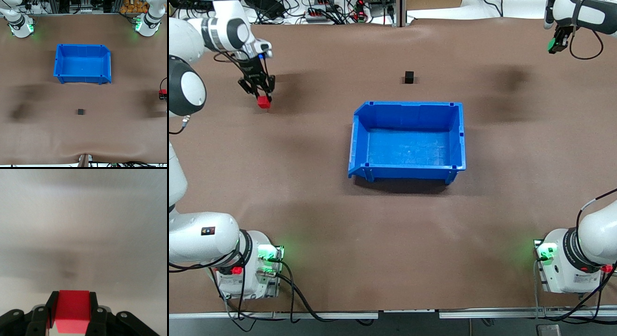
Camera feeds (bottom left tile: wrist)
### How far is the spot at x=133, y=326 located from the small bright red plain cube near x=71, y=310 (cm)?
About 6.2cm, straight-line.

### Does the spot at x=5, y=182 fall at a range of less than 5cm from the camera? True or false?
False.

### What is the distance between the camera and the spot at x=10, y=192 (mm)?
Somewhere near 115mm.

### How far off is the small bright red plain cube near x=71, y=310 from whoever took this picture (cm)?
The small bright red plain cube near x=71, y=310 sits about 13.4cm away.

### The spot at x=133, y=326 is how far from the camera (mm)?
95mm or so.

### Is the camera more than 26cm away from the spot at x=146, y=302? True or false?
False.

